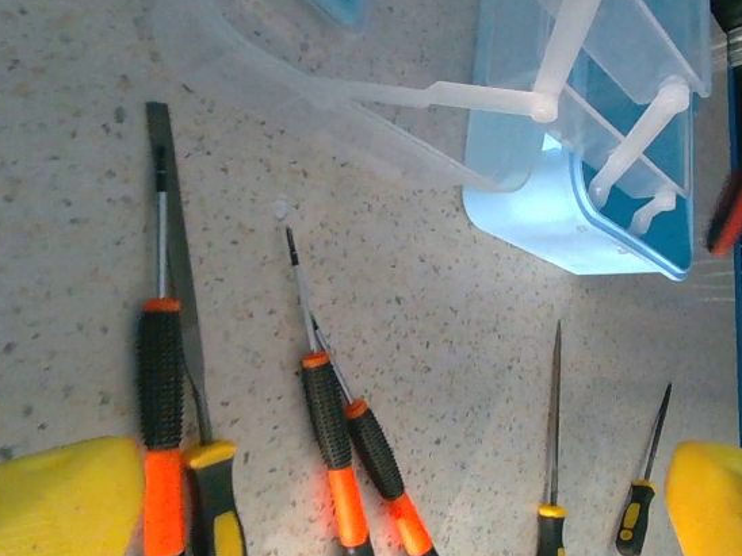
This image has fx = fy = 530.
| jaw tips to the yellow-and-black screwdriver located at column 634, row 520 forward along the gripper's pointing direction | 193 mm |
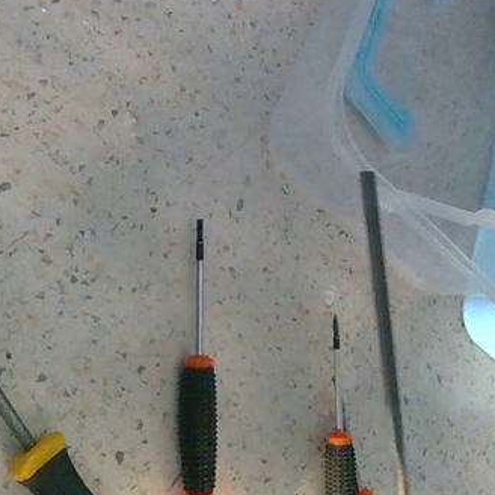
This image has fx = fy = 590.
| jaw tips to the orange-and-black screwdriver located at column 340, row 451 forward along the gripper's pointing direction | 103 mm |
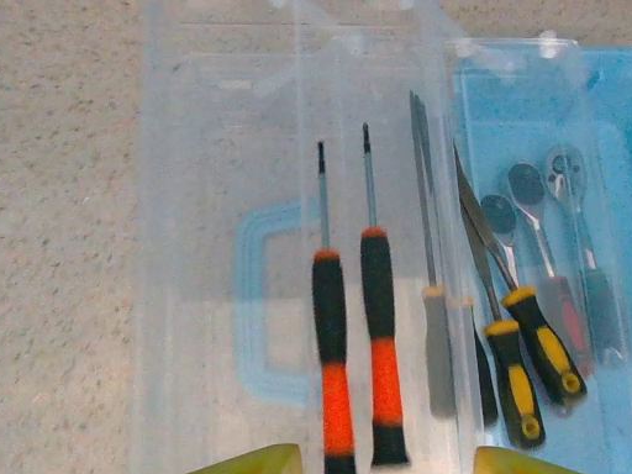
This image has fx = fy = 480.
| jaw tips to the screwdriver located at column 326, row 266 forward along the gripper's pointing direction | 109 mm |
